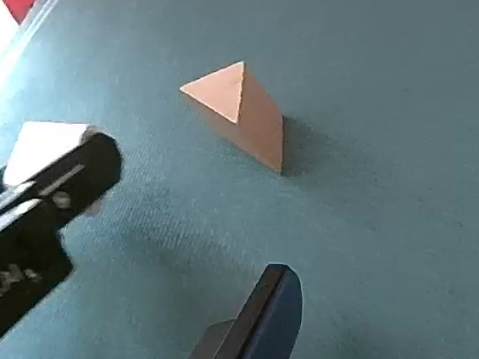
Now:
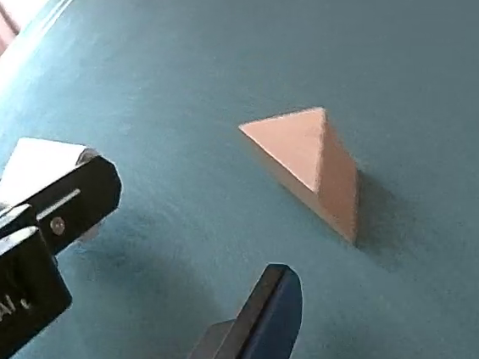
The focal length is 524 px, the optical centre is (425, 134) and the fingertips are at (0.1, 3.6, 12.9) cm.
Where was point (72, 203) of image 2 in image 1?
[75, 177]
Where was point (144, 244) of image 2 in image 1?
[127, 219]
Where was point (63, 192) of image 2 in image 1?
[66, 168]
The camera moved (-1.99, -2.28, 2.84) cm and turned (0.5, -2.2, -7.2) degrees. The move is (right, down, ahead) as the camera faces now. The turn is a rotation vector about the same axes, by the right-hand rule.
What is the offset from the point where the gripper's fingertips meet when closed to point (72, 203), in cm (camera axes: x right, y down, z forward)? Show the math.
Same point in image 1: (75, 177)
Lens distortion: too large to triangulate
Depth ≈ 12.3 cm
Right of the camera ≈ -10.0 cm
Down from the camera ≈ 2.0 cm
Offset = (right, down, depth) - fingertips = (-10.0, 2.0, 12.3) - (0.1, 3.6, 12.9) = (-10.1, -1.6, -0.6) cm
Would closing now pinch that exact spot? no
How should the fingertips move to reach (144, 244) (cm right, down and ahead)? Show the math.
Same point in image 1: (127, 219)
Lens distortion: too large to triangulate
Depth ≈ 16.0 cm
Right of the camera ≈ -9.8 cm
Down from the camera ≈ 3.8 cm
Offset = (right, down, depth) - fingertips = (-9.8, 3.8, 16.0) - (0.1, 3.6, 12.9) = (-9.9, 0.2, 3.1) cm
Would closing now pinch that exact spot? no
